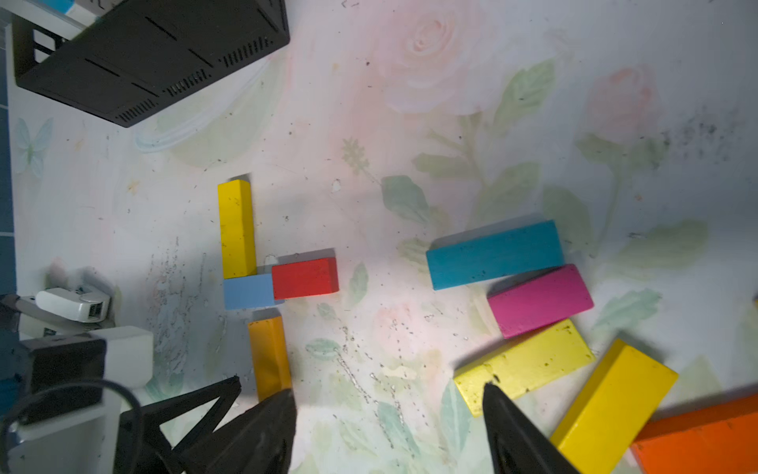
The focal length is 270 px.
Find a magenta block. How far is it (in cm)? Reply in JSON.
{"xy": [539, 305], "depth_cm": 18.1}
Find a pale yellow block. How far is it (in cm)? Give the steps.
Position in the image: (524, 365)
Edge pixels: (461, 394), (581, 337)
Span in the image = sqrt((581 - 461)^2 + (394 - 337)^2) = 133 px
Real span: about 8.8 cm
Depth = focal length * real span / span in the image = 270 * 8.8 / 133 = 17.9 cm
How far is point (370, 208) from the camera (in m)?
0.236
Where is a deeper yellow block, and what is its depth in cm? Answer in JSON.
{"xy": [613, 401], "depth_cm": 16.7}
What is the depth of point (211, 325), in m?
0.290
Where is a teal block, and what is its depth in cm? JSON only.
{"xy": [494, 254], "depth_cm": 19.0}
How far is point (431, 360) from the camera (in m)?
0.216
